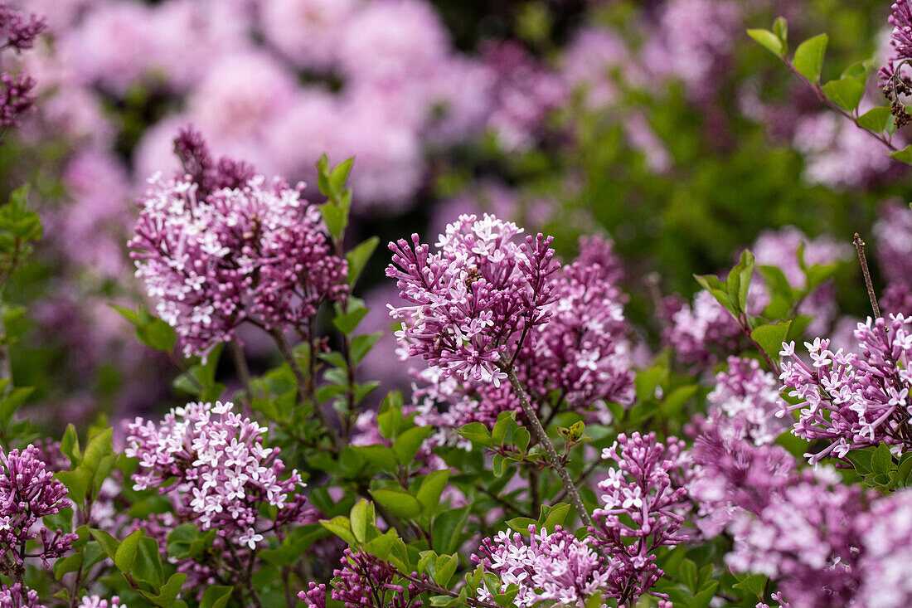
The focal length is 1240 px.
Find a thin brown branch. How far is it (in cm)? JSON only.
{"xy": [866, 274], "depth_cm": 48.8}
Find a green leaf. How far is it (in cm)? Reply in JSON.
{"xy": [739, 281], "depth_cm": 56.5}
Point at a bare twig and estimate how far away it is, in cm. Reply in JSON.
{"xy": [546, 442], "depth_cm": 49.9}
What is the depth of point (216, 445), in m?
0.515
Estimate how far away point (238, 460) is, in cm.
51.3
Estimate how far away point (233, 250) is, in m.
0.585
